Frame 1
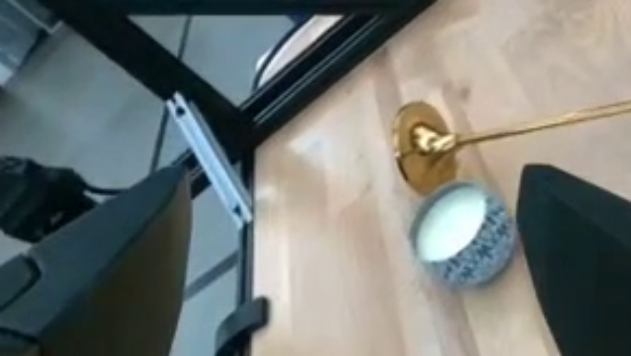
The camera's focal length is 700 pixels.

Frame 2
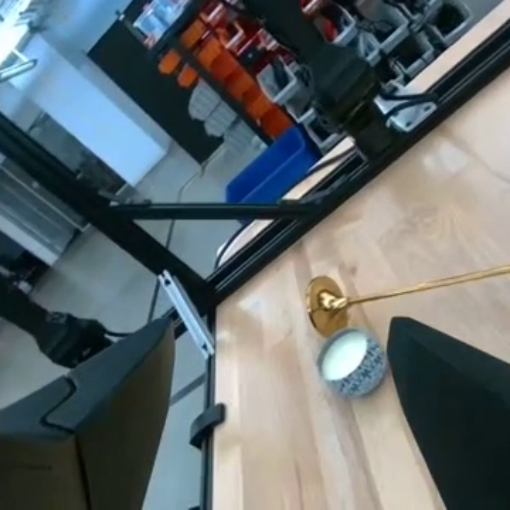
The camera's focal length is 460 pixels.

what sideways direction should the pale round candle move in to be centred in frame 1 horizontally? left
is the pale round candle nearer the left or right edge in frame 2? right
